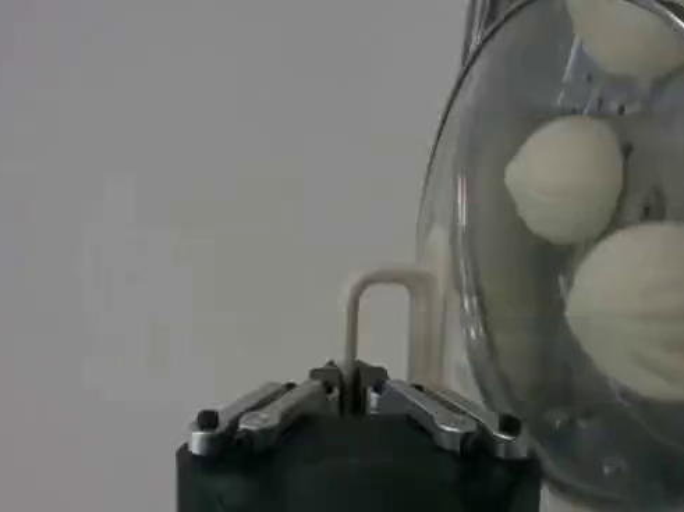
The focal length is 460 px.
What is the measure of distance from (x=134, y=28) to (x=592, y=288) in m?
0.547

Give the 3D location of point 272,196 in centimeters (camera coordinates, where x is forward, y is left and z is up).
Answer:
(55.1, 8.4, 7.1)

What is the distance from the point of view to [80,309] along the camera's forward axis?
55.7 cm

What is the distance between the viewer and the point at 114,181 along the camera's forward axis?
0.539m

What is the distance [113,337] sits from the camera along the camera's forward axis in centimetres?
56.3

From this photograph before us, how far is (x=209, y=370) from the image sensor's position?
57.6 centimetres

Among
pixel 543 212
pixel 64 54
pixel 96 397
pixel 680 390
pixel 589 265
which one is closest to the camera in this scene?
pixel 680 390

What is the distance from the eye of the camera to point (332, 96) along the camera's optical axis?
53.7cm

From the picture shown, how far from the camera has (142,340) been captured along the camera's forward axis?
1.855 feet

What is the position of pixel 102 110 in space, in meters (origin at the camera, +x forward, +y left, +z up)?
(0.528, 0.283, 0.172)

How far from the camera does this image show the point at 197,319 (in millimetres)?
566

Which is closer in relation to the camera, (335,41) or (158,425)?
(335,41)

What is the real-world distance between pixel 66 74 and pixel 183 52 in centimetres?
14.0

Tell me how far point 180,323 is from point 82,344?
5.02 inches

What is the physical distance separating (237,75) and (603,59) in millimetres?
414

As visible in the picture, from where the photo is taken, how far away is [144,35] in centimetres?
52.2

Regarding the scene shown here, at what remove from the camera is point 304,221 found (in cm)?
55.7

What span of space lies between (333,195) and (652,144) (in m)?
0.364

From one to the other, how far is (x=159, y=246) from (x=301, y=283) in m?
0.179

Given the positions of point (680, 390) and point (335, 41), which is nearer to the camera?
point (680, 390)

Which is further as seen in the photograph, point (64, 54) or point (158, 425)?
point (158, 425)

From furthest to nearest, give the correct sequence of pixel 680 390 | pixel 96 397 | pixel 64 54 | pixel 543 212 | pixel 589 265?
pixel 96 397 > pixel 64 54 > pixel 543 212 > pixel 589 265 > pixel 680 390

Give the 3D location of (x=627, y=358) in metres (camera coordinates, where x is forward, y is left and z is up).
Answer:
(0.192, -0.117, -0.042)
